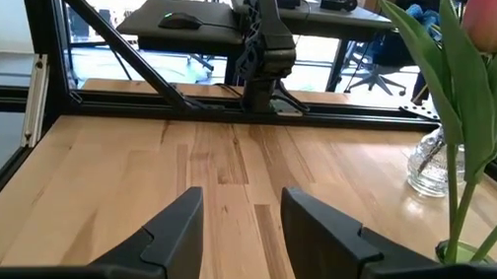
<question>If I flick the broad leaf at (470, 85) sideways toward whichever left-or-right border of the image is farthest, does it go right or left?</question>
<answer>left</answer>
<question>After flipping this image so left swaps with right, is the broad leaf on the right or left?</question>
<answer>left</answer>
